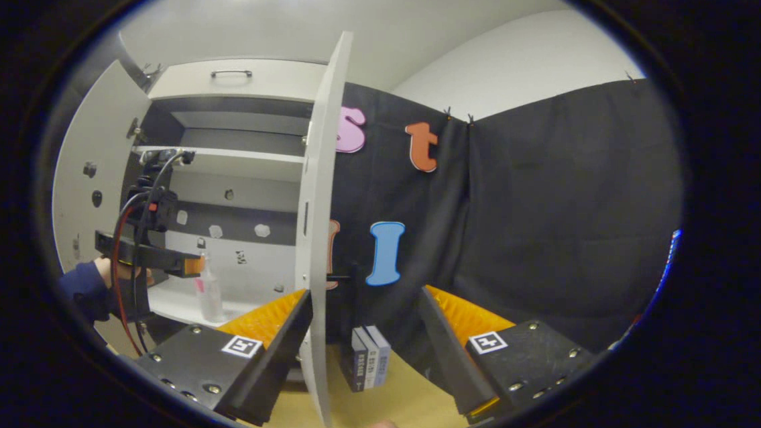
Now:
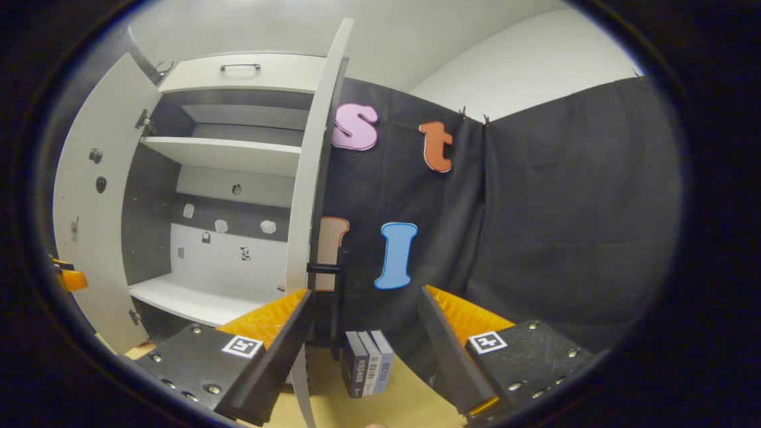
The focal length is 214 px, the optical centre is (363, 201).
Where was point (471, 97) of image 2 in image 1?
[455, 97]
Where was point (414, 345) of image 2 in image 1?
[408, 337]
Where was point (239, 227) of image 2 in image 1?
[234, 231]
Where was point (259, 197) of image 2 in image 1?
[252, 201]
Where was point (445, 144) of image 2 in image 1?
[430, 144]
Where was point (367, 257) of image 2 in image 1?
[357, 256]
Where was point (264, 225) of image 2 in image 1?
[258, 228]
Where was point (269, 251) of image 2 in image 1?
[264, 254]
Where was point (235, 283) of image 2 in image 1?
[232, 287]
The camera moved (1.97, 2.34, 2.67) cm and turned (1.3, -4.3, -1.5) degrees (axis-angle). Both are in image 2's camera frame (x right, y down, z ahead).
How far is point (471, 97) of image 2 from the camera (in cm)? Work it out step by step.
In image 1: (455, 97)
Lens distortion: too large to triangulate
Depth by eye ≈ 112.5 cm
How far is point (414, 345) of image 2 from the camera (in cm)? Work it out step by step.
In image 1: (408, 337)
Lens distortion: too large to triangulate
Depth by eye ≈ 86.6 cm
